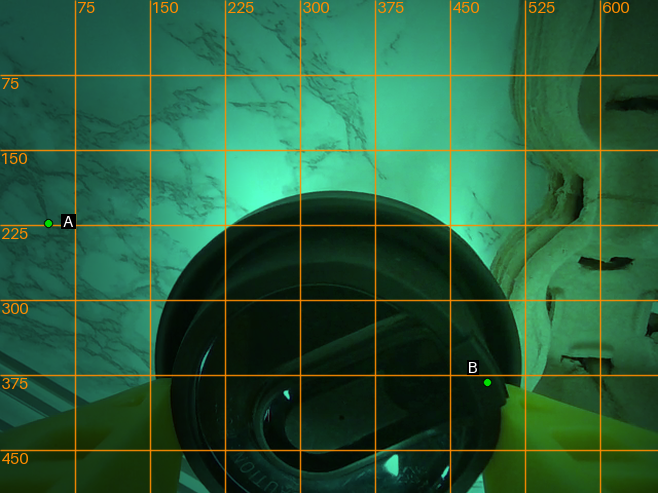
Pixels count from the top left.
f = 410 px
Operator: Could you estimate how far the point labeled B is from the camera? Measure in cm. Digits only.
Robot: 7.9
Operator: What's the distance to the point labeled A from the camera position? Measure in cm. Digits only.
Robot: 21.2
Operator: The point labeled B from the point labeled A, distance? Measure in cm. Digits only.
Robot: 22.6
